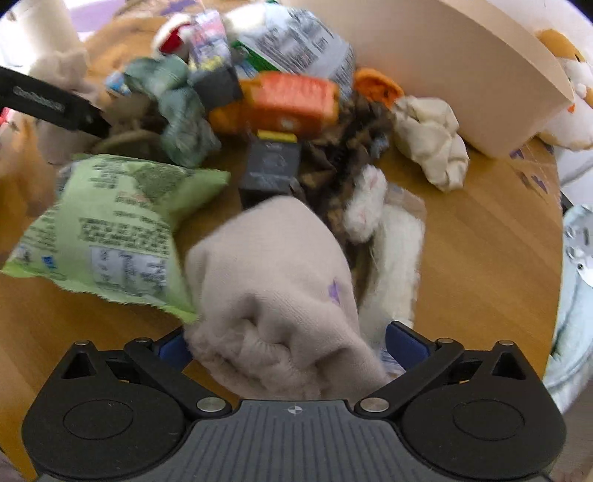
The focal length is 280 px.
Along the viewing direction, how far away is the spot at 249,119? Roughly is fine.
~15 cm.
Any black box in view? Yes or no?
Yes.
What's the z-distance of the cream cloth ball located at 430,148 from the camera? Roughly is fine.
~16 cm.
Tell me how far into the scene the orange pack sits, measured from the camera. Roughly is fine.
~14 cm.
